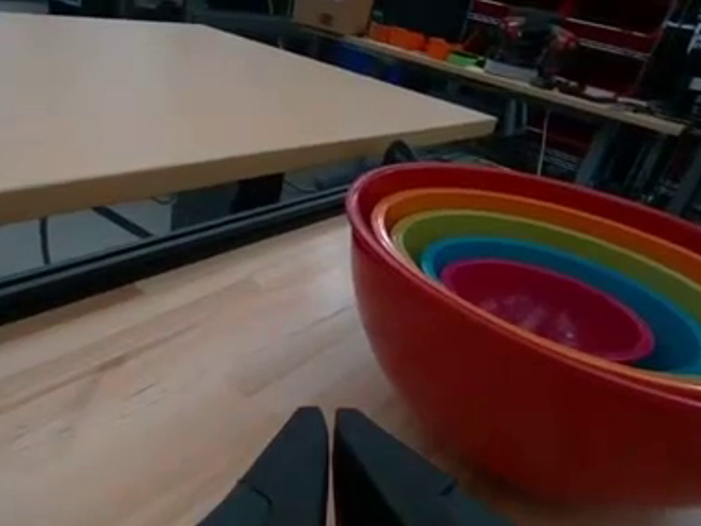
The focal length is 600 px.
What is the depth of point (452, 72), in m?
2.808
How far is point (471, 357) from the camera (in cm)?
22.1
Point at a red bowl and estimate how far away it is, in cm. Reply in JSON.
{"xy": [534, 296], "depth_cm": 37.2}
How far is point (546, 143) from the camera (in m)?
3.630
